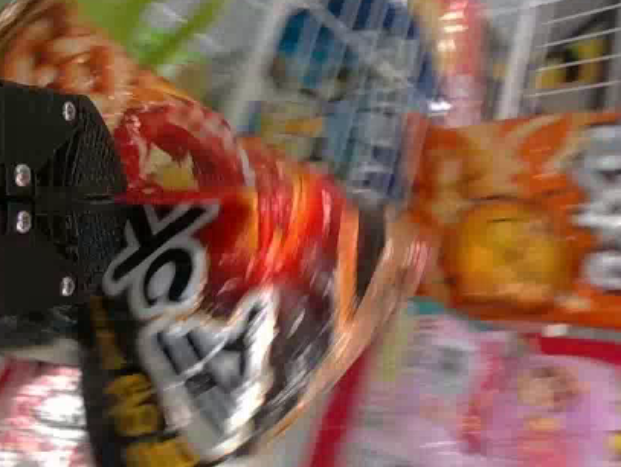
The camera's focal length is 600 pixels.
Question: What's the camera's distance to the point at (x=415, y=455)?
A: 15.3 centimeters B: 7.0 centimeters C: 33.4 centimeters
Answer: C: 33.4 centimeters

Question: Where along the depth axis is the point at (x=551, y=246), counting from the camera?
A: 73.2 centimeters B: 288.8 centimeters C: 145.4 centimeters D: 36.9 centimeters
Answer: D: 36.9 centimeters

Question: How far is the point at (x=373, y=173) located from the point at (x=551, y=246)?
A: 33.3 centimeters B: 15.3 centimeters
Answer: B: 15.3 centimeters

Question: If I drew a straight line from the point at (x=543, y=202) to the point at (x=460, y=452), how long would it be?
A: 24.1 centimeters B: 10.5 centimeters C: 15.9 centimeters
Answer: C: 15.9 centimeters

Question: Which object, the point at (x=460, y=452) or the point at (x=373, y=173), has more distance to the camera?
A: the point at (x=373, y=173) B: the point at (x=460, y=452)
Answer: A: the point at (x=373, y=173)

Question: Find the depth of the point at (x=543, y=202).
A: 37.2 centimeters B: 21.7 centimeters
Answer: A: 37.2 centimeters

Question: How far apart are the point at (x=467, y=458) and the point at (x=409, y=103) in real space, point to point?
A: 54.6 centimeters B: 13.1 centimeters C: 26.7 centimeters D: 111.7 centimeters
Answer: C: 26.7 centimeters

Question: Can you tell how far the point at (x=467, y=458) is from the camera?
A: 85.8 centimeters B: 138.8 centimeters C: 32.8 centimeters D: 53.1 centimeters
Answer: C: 32.8 centimeters

